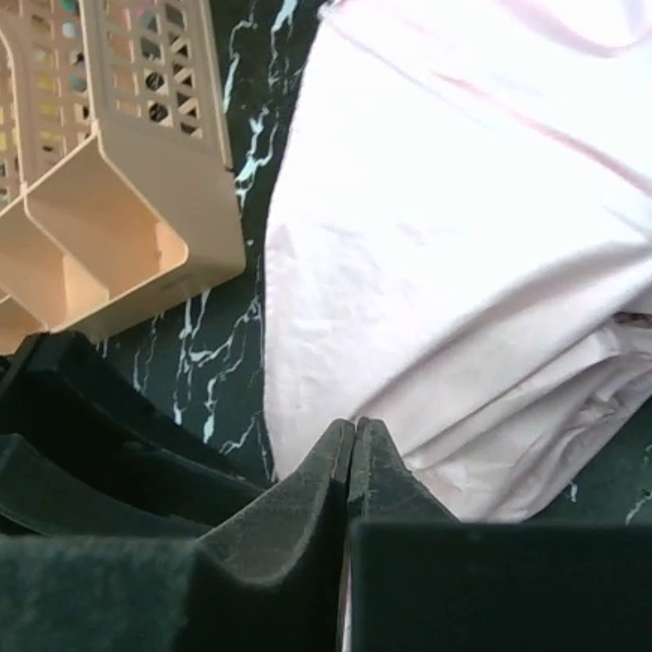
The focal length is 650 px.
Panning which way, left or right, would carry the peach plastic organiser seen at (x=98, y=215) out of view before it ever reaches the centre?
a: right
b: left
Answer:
a
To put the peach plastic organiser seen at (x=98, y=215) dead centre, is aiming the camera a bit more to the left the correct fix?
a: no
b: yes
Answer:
b
